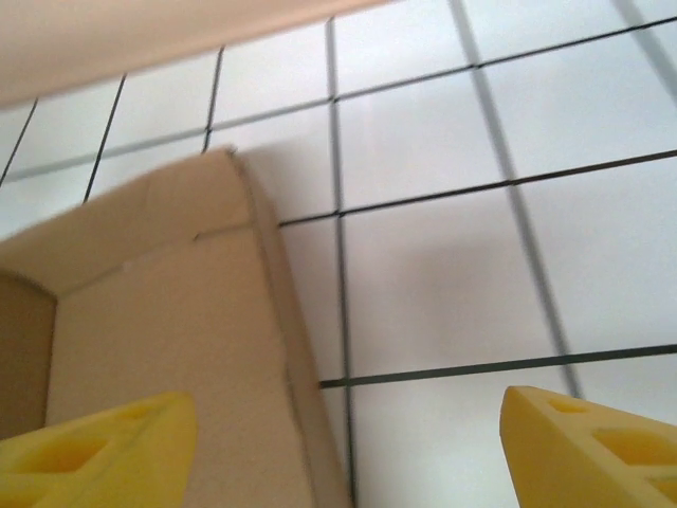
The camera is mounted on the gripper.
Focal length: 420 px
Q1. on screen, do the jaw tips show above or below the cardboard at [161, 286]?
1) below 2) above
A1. 1

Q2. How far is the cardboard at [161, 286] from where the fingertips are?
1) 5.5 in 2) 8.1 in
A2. 2

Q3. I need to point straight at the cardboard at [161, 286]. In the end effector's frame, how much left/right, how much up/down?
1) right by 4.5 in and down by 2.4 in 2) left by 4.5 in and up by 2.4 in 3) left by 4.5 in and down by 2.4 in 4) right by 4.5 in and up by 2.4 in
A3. 3

